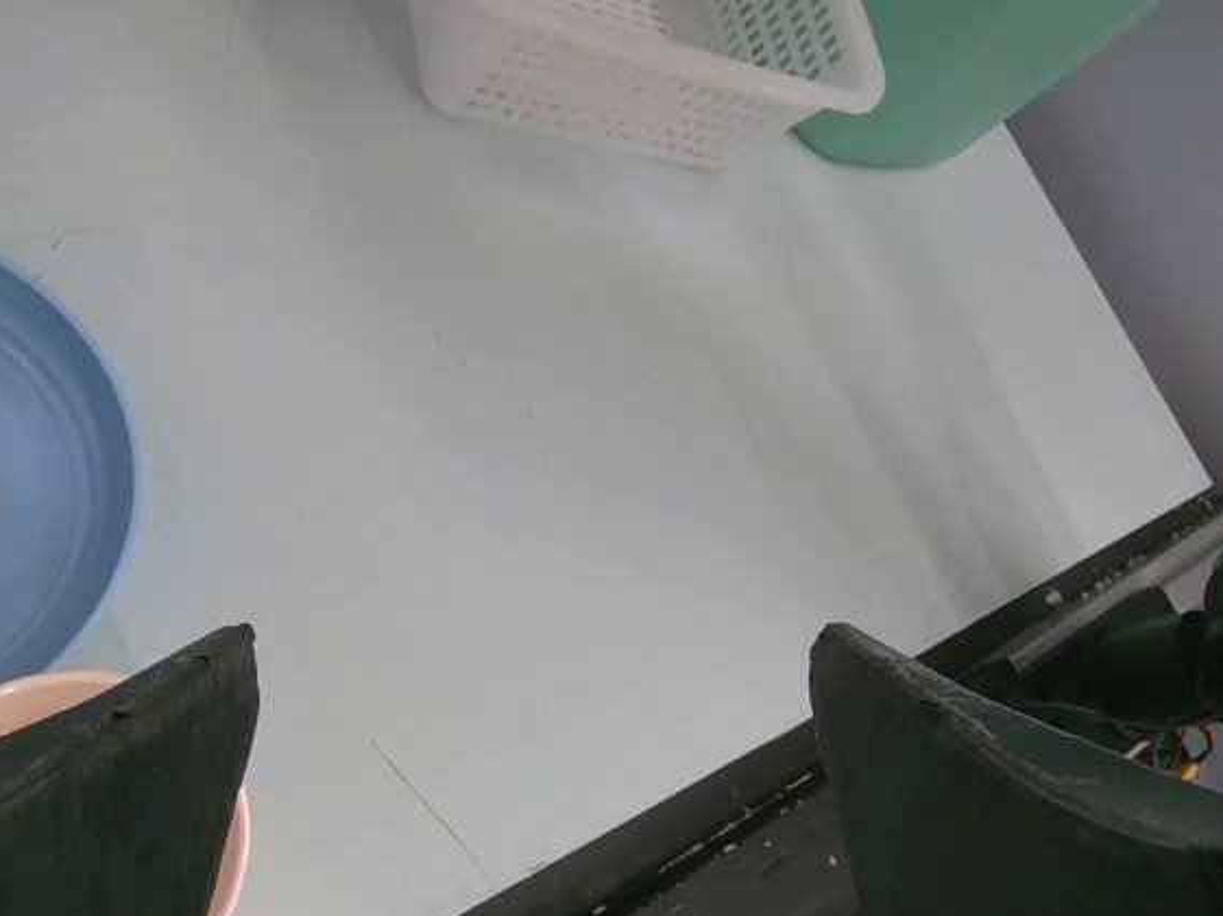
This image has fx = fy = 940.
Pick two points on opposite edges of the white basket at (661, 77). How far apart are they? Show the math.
True size ≈ 24.4 cm
Opposite edges: (424, 82), (884, 82)
Size in pixels = 884 − 424 = 460 px
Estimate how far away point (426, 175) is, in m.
0.47
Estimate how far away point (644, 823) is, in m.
0.41
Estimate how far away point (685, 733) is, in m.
0.43
